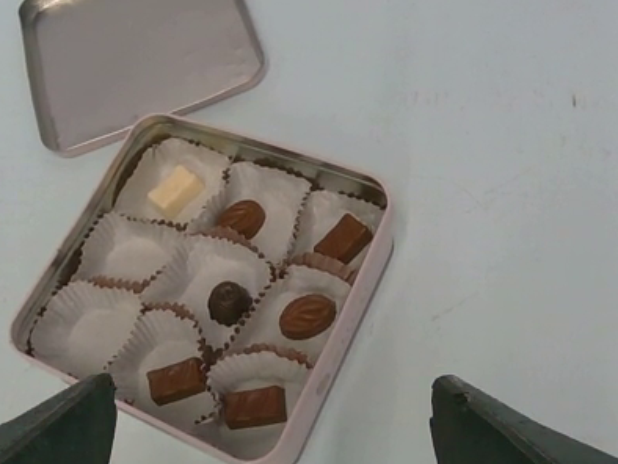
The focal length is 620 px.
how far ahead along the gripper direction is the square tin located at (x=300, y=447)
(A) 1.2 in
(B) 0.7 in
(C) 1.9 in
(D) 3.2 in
D
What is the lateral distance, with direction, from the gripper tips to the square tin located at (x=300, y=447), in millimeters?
15 mm to the right.
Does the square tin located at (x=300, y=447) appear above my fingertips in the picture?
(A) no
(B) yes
A
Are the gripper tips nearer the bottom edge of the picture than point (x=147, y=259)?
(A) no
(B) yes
B
